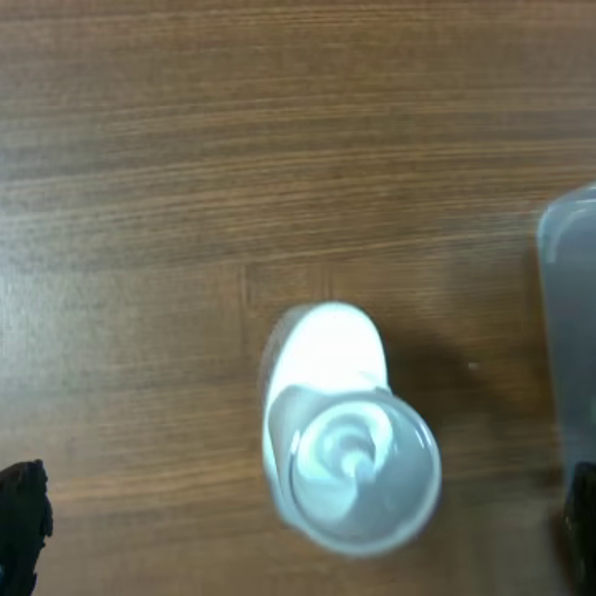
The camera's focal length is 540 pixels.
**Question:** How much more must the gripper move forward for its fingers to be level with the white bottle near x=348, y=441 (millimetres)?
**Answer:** 8 mm

